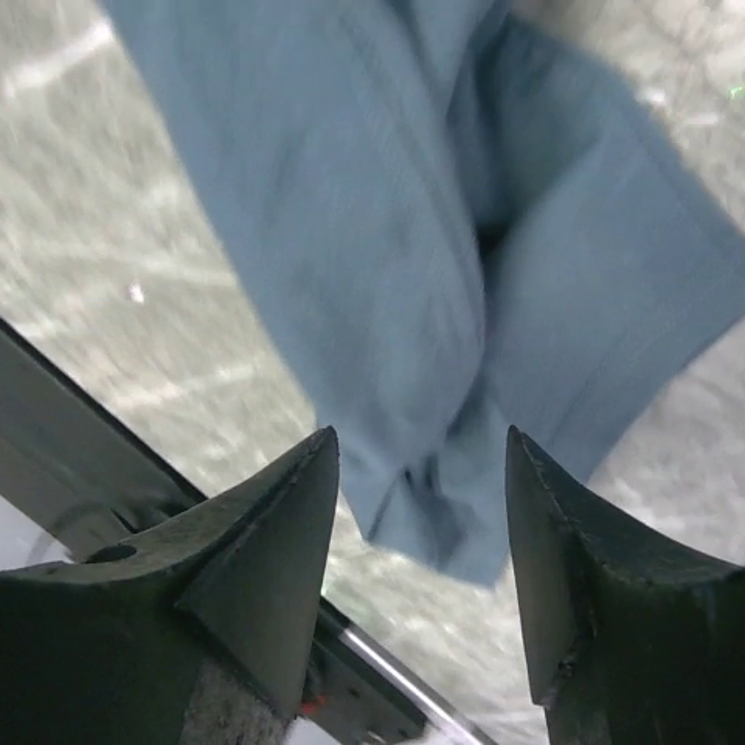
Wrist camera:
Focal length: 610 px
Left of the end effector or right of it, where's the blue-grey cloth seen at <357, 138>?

Left.

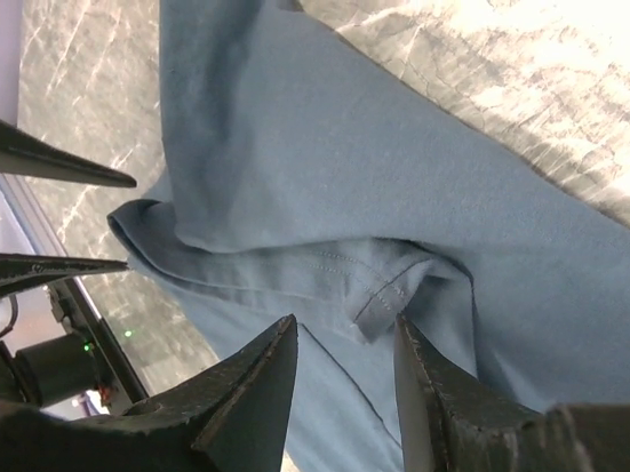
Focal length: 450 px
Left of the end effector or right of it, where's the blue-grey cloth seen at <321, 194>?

Left.

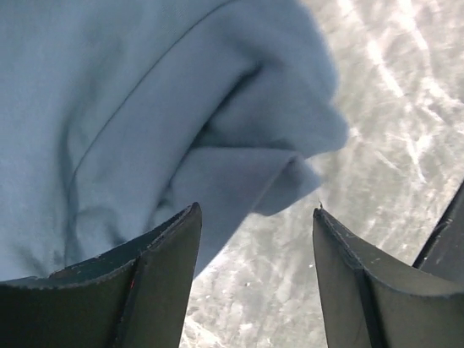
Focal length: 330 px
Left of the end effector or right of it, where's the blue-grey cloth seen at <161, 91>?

Left.

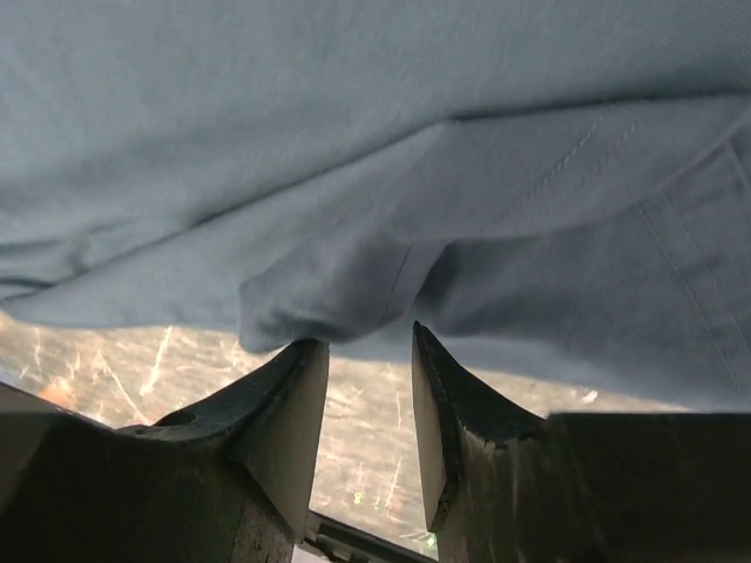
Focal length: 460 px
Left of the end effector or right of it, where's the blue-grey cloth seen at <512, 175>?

Right.

